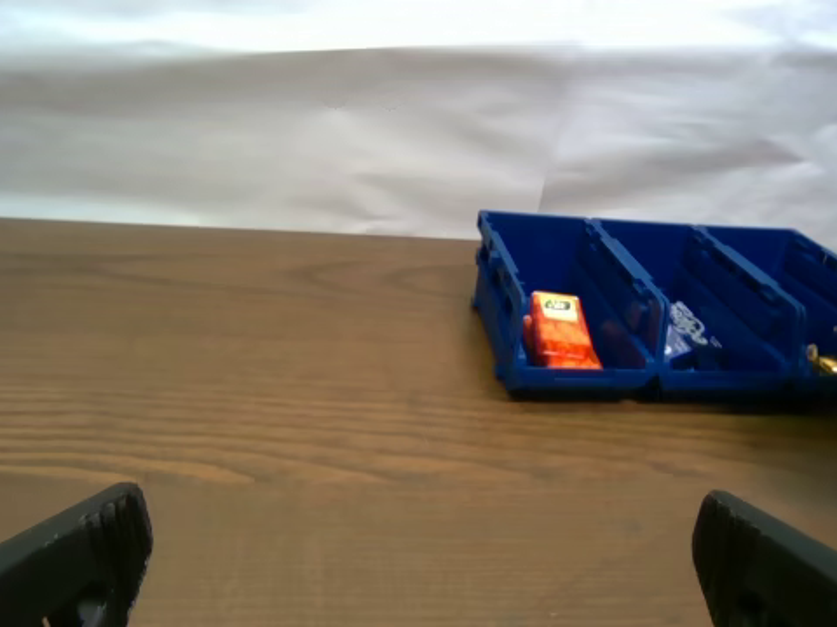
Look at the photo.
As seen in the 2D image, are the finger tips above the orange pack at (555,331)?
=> No.
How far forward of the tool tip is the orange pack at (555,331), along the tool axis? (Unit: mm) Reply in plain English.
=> Looking down the gripper's axis, the fingertips are behind the orange pack at (555,331) by 284 millimeters.
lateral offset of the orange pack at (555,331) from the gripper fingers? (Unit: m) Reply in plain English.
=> To be in line with the orange pack at (555,331), the fingertips should slide 0.08 meters to the right.
